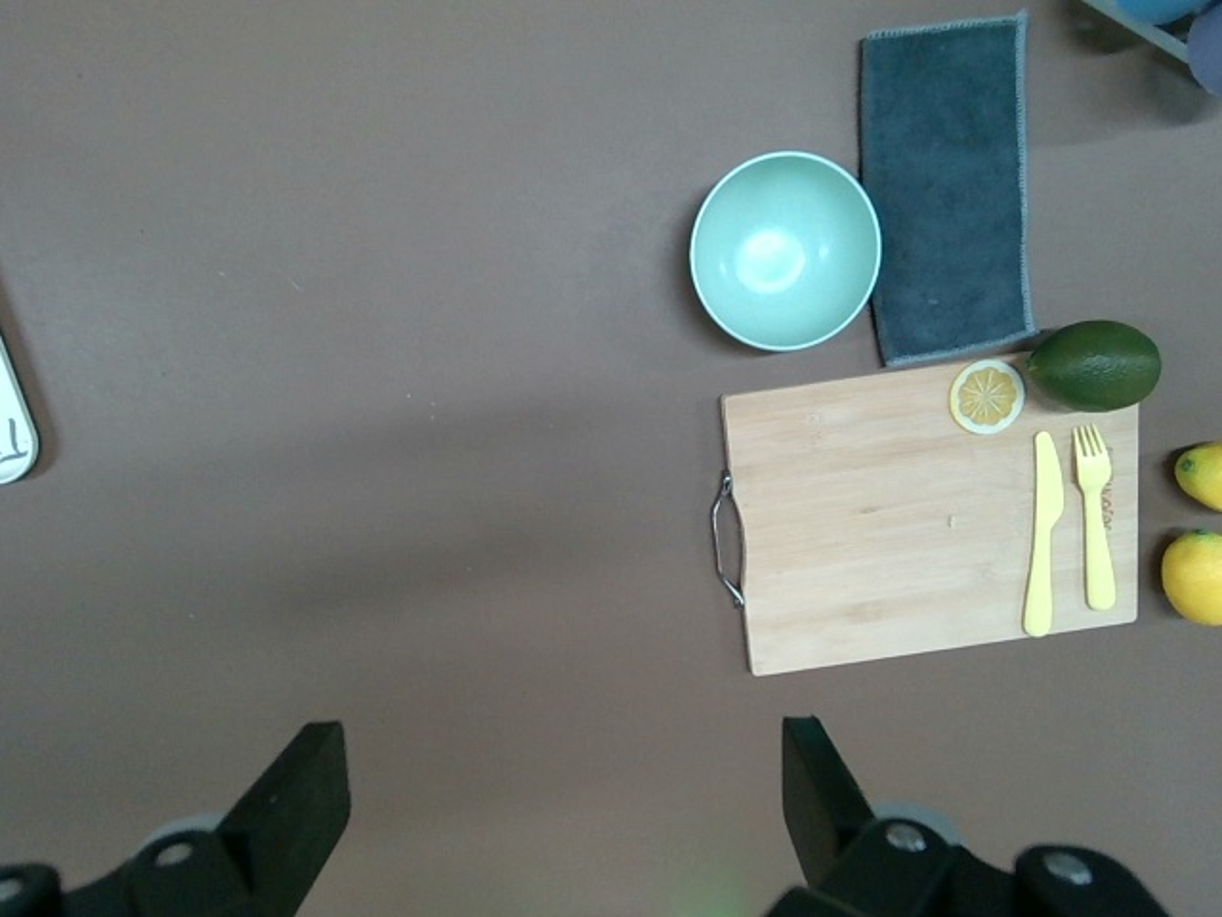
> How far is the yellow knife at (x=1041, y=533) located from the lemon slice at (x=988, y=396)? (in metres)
The distance is about 0.126 metres.
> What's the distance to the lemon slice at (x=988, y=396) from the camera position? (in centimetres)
The camera is 57.2 centimetres from the lemon slice at (x=988, y=396).
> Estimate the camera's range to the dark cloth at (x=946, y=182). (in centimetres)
It's about 55.0 centimetres away.
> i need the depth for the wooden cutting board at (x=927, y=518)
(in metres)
Somewhere near 0.593 metres.
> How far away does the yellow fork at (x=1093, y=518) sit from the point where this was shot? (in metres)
0.596 metres, roughly.
